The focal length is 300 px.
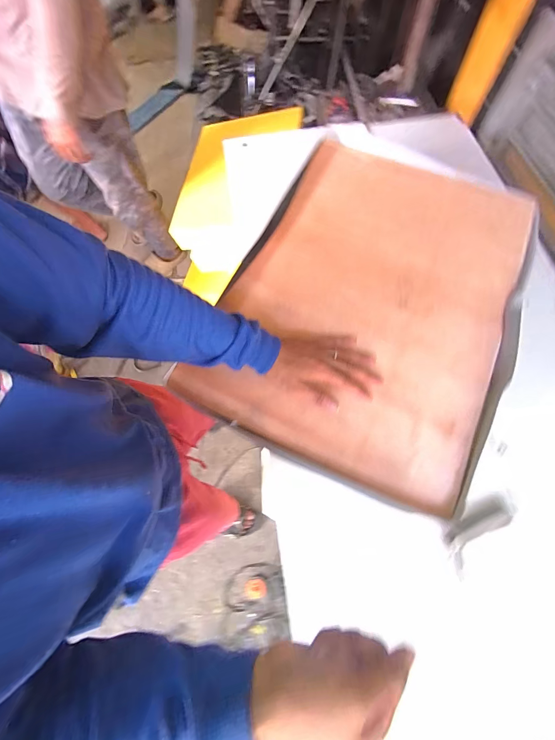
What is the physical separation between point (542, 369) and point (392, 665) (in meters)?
0.64

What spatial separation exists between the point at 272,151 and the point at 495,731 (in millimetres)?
1289

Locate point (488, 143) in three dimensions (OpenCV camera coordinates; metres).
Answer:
(0.586, -0.628, 0.836)

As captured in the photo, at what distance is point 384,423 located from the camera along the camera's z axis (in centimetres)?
44.2

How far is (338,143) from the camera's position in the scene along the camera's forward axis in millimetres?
644

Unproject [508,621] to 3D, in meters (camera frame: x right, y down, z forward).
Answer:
(0.428, 0.466, 0.559)

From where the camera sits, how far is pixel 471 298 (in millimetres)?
512

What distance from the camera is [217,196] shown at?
1.10m

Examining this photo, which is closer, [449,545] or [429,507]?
[429,507]

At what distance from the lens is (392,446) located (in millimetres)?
430

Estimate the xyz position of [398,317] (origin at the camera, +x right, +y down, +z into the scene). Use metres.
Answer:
(0.203, -0.087, 0.505)

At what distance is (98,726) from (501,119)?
1319 millimetres

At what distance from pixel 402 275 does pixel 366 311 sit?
0.319 feet

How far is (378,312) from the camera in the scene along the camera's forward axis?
508mm

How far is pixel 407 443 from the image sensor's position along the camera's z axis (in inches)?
17.03

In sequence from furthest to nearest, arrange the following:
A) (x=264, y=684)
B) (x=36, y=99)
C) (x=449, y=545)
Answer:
(x=36, y=99) > (x=449, y=545) > (x=264, y=684)

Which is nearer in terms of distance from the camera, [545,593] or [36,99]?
[545,593]

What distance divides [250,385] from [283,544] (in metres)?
0.96

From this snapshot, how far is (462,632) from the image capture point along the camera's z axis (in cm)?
57.6

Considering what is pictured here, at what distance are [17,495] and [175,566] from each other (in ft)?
4.22

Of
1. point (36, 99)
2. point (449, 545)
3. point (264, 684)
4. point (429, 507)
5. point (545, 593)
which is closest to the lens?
point (264, 684)

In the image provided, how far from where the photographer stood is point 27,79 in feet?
2.50

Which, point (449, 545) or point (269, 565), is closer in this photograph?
point (449, 545)
